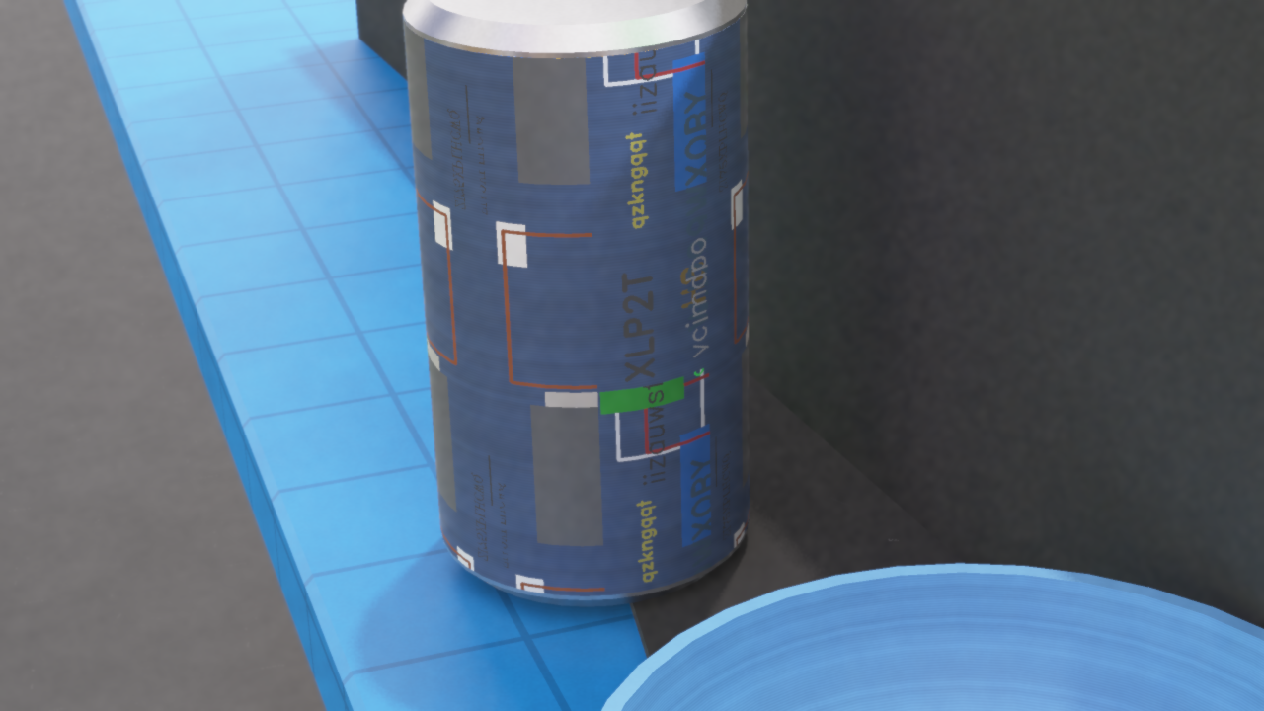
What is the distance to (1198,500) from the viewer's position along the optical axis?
0.371 metres

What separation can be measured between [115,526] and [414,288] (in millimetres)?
1802

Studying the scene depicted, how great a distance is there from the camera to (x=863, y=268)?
47.1 centimetres

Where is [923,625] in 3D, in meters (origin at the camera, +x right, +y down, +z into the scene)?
(0.051, 0.047, 0.376)

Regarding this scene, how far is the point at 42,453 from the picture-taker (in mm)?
2482

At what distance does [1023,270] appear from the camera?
0.410 meters

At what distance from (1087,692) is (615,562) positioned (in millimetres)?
103

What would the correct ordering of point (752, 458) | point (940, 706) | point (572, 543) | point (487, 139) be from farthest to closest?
point (752, 458)
point (572, 543)
point (487, 139)
point (940, 706)

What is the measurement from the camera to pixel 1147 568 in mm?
390

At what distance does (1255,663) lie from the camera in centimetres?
35.4

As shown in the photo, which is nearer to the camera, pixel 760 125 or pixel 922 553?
pixel 922 553

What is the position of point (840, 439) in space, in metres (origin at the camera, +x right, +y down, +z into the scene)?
(0.048, 0.019, 0.498)

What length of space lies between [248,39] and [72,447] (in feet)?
5.767

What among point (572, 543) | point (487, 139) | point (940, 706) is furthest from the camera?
point (572, 543)

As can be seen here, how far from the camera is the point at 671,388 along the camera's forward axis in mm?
422

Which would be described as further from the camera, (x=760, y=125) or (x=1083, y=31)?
(x=760, y=125)

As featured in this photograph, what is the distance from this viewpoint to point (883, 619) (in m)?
0.375

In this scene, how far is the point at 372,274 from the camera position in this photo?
61.1cm

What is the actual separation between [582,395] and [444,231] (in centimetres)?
4.1

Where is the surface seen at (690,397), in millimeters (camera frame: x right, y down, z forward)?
(12, 8, 425)

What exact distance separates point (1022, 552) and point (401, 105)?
1.229 ft

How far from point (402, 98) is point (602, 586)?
1.161 ft

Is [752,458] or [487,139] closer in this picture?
[487,139]
